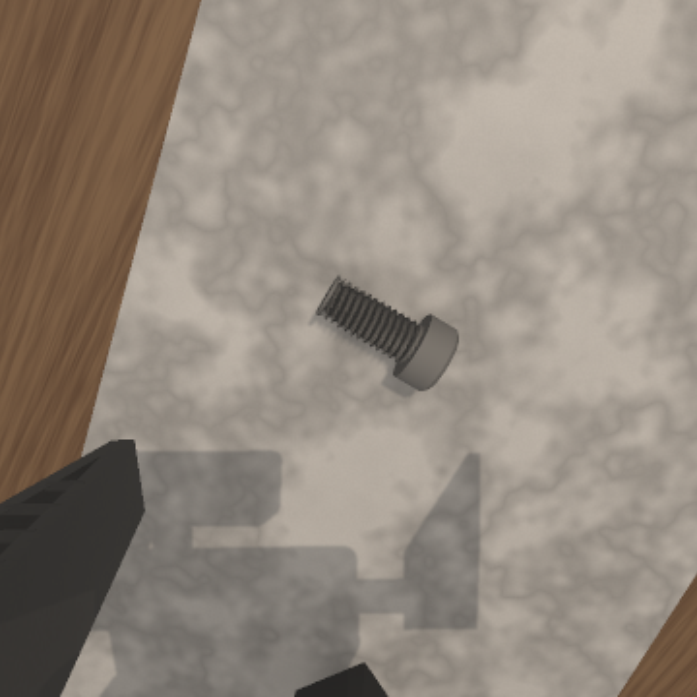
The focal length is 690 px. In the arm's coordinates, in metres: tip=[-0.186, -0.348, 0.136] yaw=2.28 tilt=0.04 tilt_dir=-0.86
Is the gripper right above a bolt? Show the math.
Bolt: at (393, 333)
Going straight down, the gripper lands at: (413, 303)
Error right in the picture ≈ -0.006 m
Error up in the picture ≈ -0.005 m
Picture right, in the arm's axes = (cos(yaw), sin(yaw)) = (cos(2.28), sin(2.28)) = (-0.651, 0.759)
Picture up, in the arm's axes = (-sin(yaw), cos(yaw)) = (-0.759, -0.651)
Move = error right × picture right + error up × picture up = -0.006 × (-0.651, 0.759) + (-0.005) × (-0.759, -0.651) = (0.008, -0.001) m
Goal = tip + move = (-0.186, -0.348) + (0.008, -0.001) = (-0.178, -0.349) m
Distance to move = √(0.008² + (-0.001)²) = 0.008 m
Lined up (within 0.02 m)? 0.008 < 0.02, so yes
